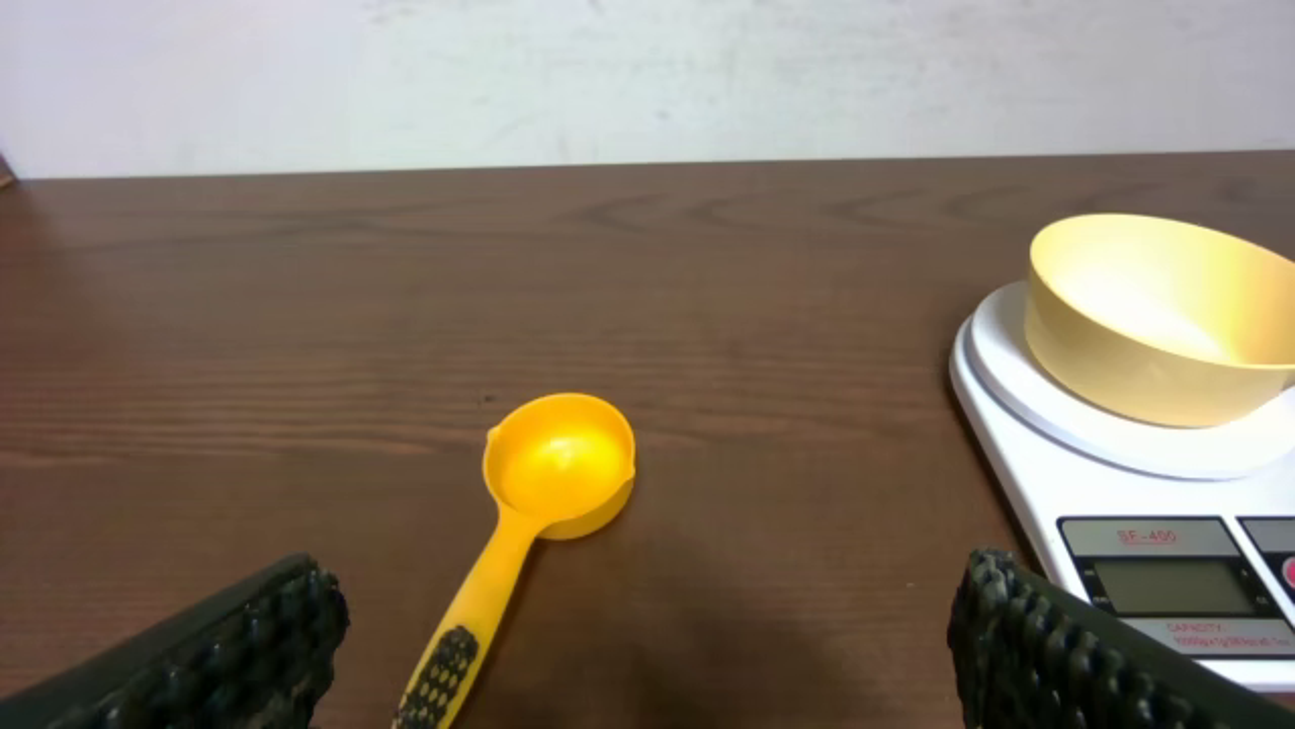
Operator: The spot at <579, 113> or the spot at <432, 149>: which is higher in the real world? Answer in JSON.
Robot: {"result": "spot at <579, 113>"}
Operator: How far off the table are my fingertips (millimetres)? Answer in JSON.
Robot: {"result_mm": 148}
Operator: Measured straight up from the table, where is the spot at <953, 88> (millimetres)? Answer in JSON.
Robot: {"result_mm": 60}
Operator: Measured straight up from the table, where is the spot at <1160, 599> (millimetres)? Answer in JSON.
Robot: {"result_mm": 16}
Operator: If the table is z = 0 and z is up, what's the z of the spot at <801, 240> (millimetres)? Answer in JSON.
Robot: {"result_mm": 0}
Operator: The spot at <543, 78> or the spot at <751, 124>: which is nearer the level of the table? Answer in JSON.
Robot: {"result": "spot at <751, 124>"}
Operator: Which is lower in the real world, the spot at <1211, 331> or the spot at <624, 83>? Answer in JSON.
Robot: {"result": "spot at <1211, 331>"}
